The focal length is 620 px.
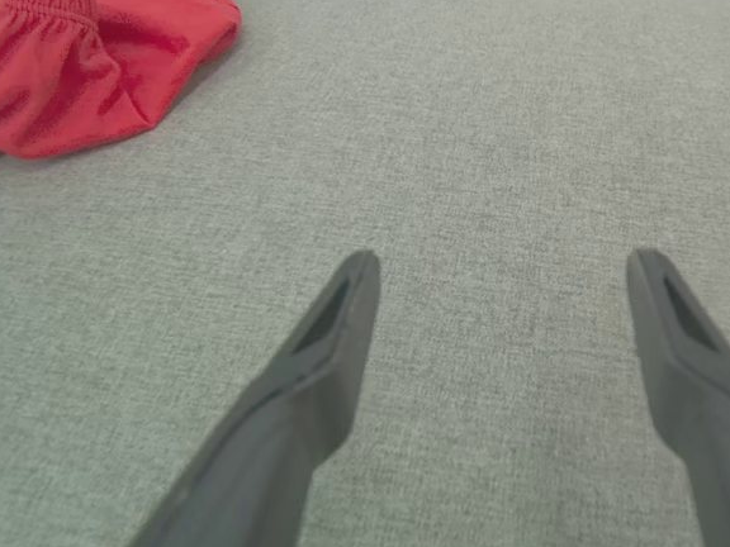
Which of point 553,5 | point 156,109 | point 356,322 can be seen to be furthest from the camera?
point 553,5

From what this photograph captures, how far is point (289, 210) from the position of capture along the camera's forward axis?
220 millimetres

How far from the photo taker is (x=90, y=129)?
0.25 metres

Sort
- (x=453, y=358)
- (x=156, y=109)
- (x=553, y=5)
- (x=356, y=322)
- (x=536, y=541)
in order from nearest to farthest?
(x=356, y=322)
(x=536, y=541)
(x=453, y=358)
(x=156, y=109)
(x=553, y=5)

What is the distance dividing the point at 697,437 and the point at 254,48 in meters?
0.28

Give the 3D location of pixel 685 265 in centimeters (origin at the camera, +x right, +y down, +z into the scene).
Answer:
(10.3, -0.2, 18.6)

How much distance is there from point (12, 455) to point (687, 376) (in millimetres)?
169

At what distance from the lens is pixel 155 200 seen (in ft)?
0.76

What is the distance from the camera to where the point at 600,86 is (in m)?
0.26

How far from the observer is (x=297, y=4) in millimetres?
339

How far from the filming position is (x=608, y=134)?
23.1 centimetres

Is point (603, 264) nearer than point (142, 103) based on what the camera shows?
Yes

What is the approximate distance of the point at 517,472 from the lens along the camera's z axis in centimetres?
15.5

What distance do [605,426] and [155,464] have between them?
11.6 cm

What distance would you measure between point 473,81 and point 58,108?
158mm

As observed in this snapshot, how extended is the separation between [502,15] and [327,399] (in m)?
0.29

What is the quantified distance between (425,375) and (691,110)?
0.17 metres

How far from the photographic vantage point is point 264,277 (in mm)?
203

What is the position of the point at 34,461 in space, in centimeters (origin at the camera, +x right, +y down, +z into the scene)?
(-8.2, 4.8, 17.6)

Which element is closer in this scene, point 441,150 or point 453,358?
point 453,358

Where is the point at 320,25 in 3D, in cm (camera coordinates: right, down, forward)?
(-2.2, -12.5, 31.8)

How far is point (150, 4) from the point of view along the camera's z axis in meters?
0.28

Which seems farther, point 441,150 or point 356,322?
point 441,150
